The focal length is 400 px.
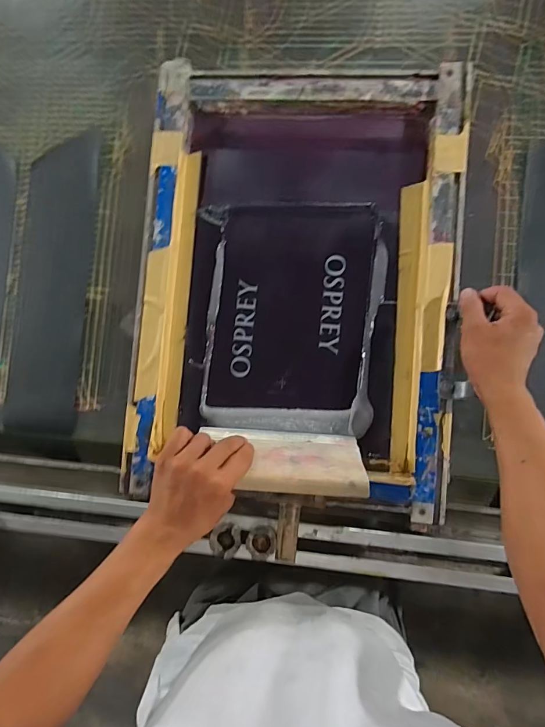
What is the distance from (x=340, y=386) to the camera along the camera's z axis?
1.708ft

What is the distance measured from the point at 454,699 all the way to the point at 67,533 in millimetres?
1310

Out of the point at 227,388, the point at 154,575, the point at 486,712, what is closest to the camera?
the point at 154,575

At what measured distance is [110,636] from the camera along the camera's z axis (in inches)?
13.13

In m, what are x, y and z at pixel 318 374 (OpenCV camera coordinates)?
(0.059, 0.016, 0.526)

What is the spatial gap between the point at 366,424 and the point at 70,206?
0.507 metres

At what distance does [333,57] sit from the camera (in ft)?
1.898

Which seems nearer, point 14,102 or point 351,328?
point 351,328

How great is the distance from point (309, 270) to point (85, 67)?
44.7 cm

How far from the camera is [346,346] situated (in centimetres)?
53.0

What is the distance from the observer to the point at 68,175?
1.900 feet

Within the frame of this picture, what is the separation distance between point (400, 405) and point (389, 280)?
0.527ft

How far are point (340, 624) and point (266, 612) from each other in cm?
8.2

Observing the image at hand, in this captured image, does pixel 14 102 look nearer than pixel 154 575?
No

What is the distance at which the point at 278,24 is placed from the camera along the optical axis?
59.1 cm

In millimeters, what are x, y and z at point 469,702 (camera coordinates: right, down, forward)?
(582, 1001, 1152)

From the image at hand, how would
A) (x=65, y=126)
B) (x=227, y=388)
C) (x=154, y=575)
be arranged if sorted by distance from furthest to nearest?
(x=65, y=126)
(x=227, y=388)
(x=154, y=575)

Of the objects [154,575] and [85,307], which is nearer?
[154,575]

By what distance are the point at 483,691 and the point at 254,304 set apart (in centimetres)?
136.9

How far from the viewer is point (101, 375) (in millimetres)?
547

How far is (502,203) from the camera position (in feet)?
1.787

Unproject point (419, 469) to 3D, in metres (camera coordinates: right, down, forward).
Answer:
(0.175, 0.127, 0.483)

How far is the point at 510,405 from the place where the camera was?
0.398 meters
